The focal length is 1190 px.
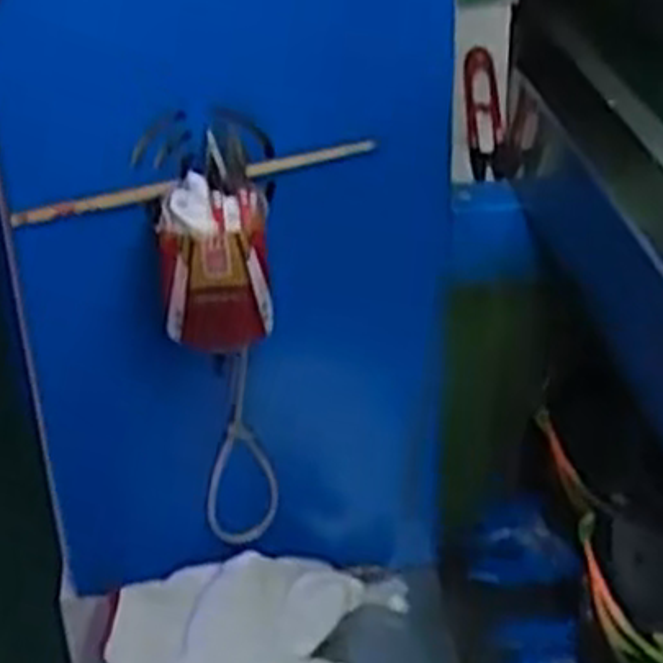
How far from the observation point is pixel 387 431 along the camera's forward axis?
0.904m

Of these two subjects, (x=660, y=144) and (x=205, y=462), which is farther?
(x=205, y=462)

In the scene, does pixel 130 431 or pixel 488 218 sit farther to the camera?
pixel 130 431

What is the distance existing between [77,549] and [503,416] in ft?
1.114

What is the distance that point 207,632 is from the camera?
0.821 metres

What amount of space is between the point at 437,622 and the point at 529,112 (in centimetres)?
37.8

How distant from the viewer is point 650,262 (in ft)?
1.822

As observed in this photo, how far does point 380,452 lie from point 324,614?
0.134 metres

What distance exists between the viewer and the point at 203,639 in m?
0.819

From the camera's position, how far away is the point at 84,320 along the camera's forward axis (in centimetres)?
81.3

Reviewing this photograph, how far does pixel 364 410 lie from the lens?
90.3cm

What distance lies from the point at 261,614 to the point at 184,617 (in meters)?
0.053

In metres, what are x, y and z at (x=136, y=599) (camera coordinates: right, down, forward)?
(-0.138, 0.189, 0.843)

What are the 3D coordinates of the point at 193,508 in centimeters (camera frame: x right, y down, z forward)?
(-10.0, 12.8, 86.8)

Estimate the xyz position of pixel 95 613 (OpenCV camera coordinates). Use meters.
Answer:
(-0.180, 0.214, 0.906)

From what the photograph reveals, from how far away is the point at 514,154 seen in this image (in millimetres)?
776

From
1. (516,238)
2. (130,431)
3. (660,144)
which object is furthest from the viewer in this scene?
(130,431)

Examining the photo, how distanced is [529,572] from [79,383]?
38.6cm

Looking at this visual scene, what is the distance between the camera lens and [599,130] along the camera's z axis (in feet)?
2.219

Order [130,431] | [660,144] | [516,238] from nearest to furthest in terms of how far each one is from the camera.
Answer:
[660,144] < [516,238] < [130,431]

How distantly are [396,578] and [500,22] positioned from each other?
16.10 inches

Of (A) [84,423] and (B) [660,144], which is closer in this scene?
(B) [660,144]

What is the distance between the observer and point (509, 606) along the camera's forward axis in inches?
36.41
